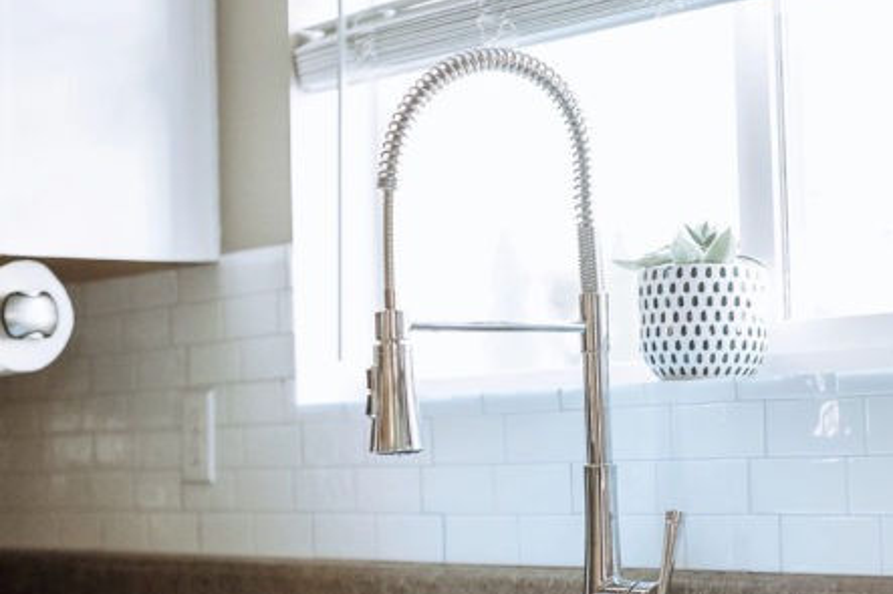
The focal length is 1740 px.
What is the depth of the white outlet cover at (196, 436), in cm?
262.7
